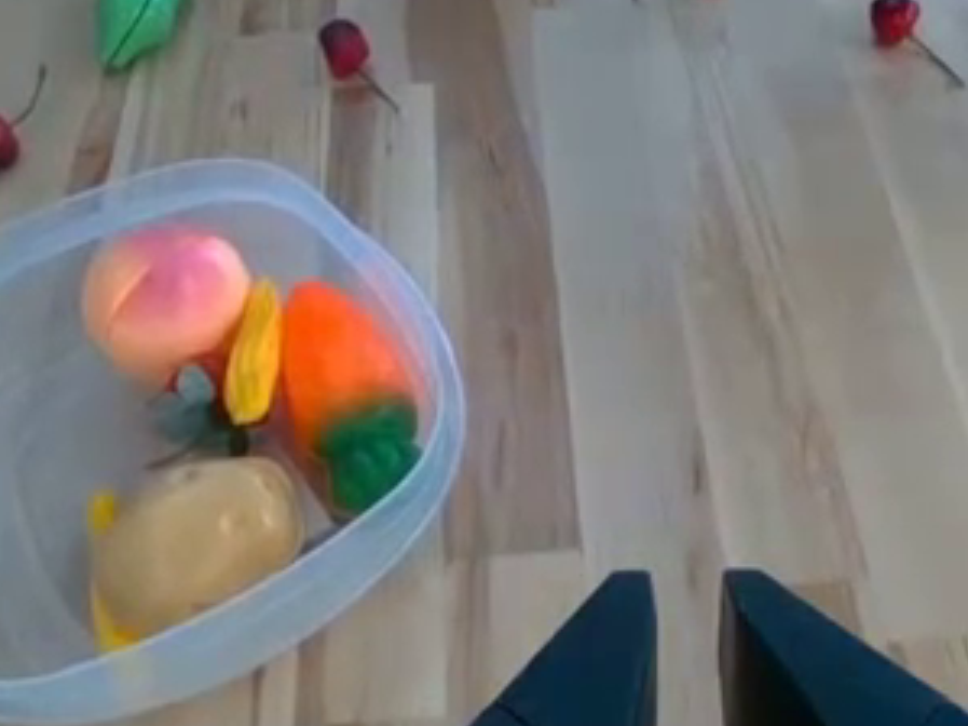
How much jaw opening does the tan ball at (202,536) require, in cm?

4.0 centimetres

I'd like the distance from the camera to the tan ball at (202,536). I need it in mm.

284 millimetres

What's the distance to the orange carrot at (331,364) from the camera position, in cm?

32.4 centimetres

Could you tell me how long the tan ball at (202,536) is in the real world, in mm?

59 millimetres

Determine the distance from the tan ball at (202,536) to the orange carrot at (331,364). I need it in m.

0.069 metres

